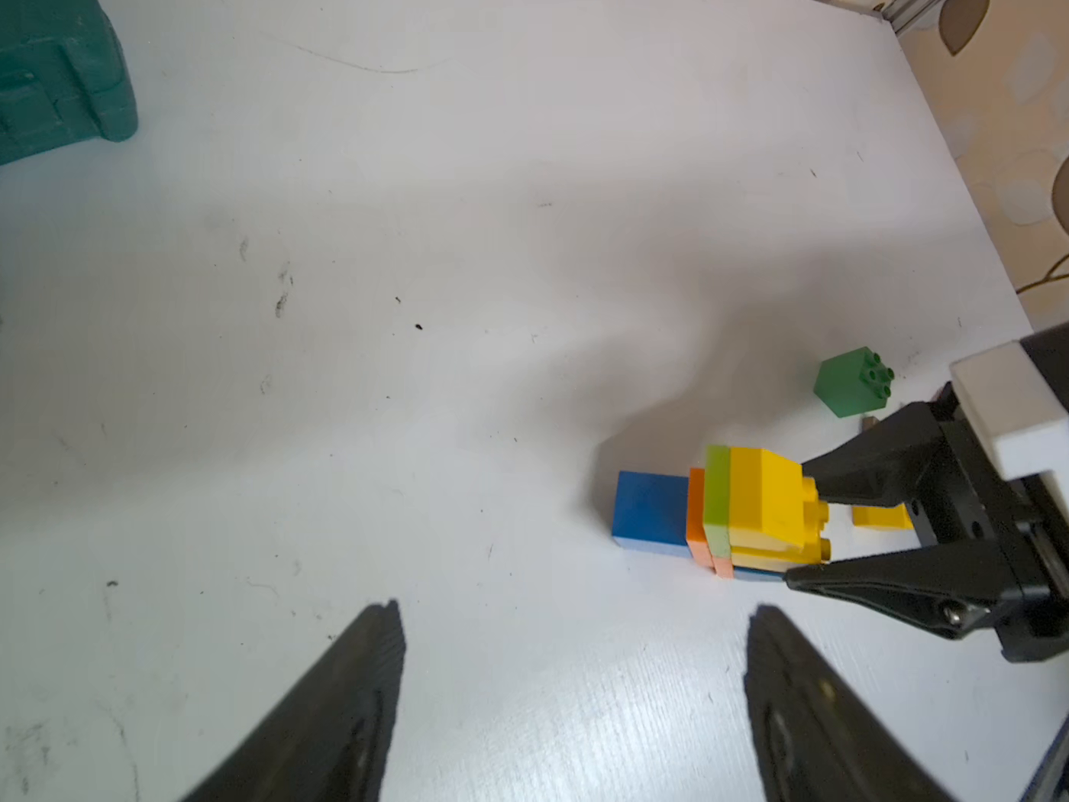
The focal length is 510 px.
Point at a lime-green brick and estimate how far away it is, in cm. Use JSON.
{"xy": [716, 460], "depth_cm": 22.5}
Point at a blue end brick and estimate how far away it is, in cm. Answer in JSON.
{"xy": [650, 513], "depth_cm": 26.5}
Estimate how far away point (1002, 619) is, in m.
0.21
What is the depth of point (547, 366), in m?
0.29
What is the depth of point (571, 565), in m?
0.26
